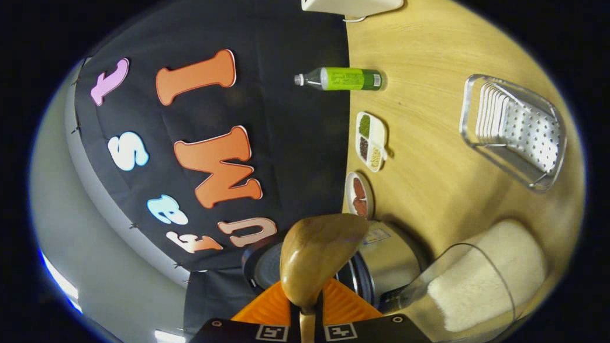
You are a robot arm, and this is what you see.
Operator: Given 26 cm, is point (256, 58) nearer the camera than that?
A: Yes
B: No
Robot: B
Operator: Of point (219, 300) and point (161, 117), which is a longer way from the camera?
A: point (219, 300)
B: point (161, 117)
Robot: A
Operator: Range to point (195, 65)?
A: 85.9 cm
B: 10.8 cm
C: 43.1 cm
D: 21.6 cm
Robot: C
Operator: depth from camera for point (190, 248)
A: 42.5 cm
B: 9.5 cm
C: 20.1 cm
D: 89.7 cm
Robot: D
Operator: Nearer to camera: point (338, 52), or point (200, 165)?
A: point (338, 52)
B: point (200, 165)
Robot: A
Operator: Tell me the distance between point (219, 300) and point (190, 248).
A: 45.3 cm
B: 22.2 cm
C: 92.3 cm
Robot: A
